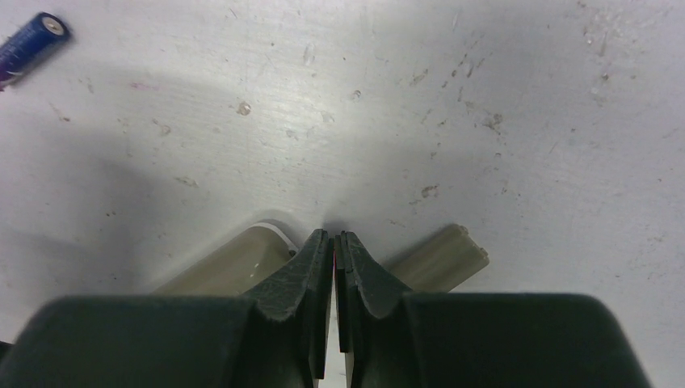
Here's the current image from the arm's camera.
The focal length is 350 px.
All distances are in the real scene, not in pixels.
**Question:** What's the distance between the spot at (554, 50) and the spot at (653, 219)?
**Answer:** Around 75 millimetres.

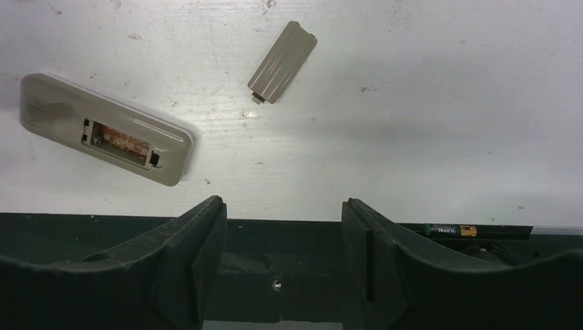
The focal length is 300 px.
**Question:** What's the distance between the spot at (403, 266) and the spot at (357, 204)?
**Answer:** Around 55 millimetres.

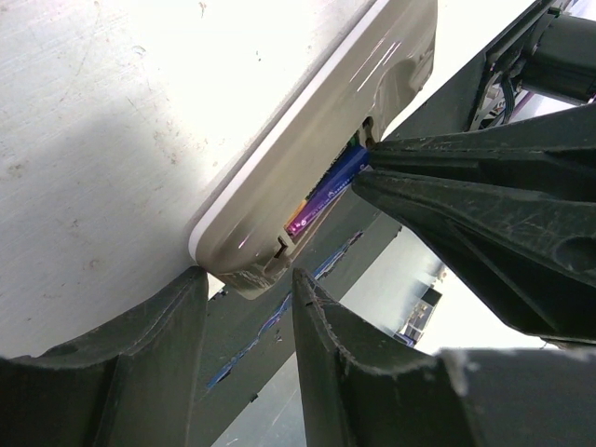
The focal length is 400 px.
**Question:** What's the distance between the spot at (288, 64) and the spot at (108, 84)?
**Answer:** Around 64 millimetres.

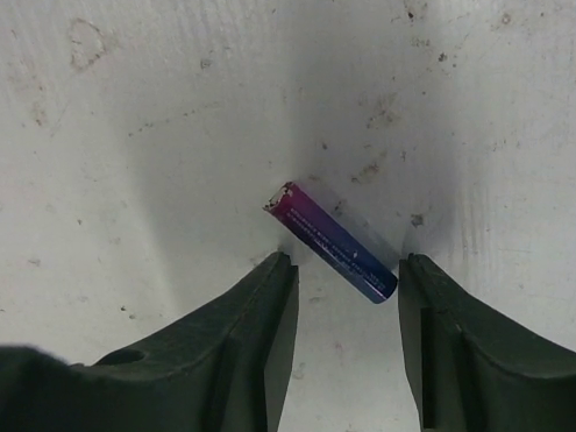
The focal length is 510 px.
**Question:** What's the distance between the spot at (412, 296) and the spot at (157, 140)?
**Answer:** Around 77 millimetres.

